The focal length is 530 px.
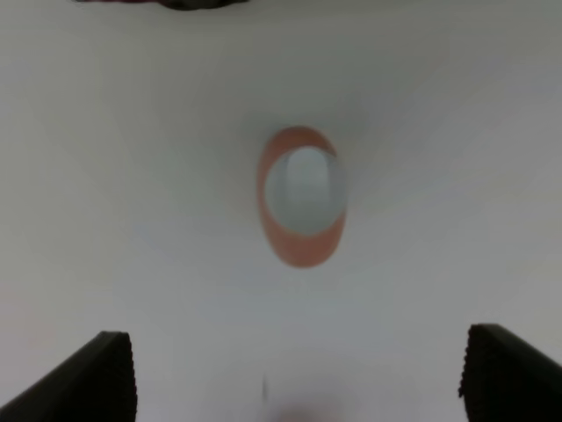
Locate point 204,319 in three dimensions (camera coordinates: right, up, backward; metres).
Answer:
(-0.043, -0.055, -0.279)

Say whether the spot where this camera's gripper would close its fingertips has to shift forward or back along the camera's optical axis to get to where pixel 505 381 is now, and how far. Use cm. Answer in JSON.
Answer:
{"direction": "back", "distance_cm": 2.0}

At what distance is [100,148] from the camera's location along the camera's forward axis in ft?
0.88

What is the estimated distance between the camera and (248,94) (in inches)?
10.71

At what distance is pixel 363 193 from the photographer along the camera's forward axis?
0.915ft

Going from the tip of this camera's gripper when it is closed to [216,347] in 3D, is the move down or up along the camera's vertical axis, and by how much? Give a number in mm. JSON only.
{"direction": "down", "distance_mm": 40}

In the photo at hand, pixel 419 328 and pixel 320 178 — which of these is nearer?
pixel 320 178

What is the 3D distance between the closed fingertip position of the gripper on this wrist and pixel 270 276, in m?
0.16

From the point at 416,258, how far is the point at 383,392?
7.4 centimetres

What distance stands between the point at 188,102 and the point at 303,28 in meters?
0.07

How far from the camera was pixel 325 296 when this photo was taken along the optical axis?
28.2 centimetres

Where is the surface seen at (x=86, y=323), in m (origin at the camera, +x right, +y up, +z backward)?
(-0.102, -0.056, -0.275)

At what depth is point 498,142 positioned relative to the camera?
281 millimetres

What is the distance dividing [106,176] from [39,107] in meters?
0.05

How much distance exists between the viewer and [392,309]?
28.4 cm

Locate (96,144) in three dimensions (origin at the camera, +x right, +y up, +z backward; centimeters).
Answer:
(-9.5, 3.5, -26.9)

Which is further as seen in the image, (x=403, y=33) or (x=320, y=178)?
(x=403, y=33)

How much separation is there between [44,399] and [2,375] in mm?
219

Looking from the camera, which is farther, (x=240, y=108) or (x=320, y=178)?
(x=240, y=108)

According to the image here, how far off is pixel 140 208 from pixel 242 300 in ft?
0.23

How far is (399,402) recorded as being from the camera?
0.945ft

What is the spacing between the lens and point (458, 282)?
0.28 meters

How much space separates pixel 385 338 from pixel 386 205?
7.1 centimetres

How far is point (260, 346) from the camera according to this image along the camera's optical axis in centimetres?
28.2

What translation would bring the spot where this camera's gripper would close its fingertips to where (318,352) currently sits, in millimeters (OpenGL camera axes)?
(14, -43, -160)
